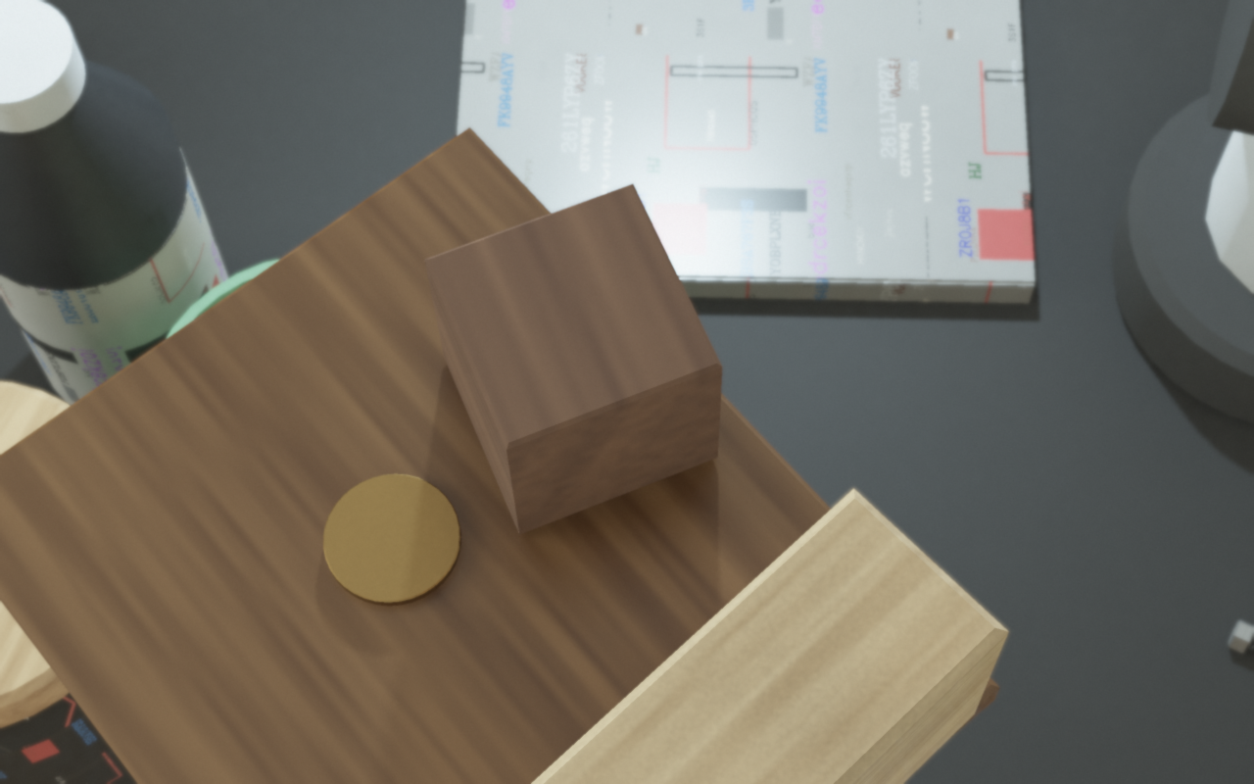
> Depth estimate for the block at (577, 357), please. I need it in cm.
Maybe 30.7 centimeters.
> gripper aperture needed for the coin at (392, 539)? I need it in cm.
Approximately 2.0 centimeters.
> I need the actual distance from the bottle at (91, 207) to the coin at (392, 539), not the on-screen one. I need it in cm.
25.9 centimeters or so.
